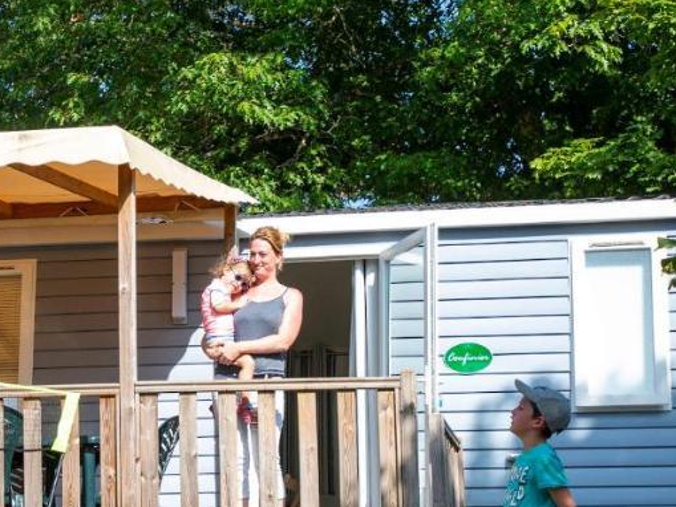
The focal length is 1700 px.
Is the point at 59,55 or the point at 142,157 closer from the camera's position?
the point at 142,157

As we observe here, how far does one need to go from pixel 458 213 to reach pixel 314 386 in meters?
2.95

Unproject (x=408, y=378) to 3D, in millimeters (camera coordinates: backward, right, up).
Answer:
(-8020, 327, -588)

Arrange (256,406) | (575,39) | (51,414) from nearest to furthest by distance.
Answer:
(256,406), (51,414), (575,39)

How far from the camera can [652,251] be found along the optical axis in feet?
34.4

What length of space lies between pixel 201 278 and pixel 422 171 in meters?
6.50

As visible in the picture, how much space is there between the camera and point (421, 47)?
18.5 metres

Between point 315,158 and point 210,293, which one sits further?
point 315,158

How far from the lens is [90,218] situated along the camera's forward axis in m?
10.7

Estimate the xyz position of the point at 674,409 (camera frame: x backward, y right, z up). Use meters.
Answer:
(-10.41, 2.01, -0.94)

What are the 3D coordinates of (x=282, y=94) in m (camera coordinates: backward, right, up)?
(-17.31, -0.57, 1.61)

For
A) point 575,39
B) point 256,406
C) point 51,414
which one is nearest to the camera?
point 256,406

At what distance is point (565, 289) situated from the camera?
1056cm

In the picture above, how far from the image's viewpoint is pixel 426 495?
368 inches

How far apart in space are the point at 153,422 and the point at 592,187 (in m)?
9.38

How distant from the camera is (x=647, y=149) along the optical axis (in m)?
16.1

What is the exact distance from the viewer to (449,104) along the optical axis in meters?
17.6

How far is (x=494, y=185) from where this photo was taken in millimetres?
18272

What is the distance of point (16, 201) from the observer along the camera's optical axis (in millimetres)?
10506

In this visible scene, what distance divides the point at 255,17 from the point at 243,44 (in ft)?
1.11

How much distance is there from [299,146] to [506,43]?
247 cm

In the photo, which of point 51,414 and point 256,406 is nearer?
point 256,406

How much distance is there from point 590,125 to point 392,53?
2.39 meters
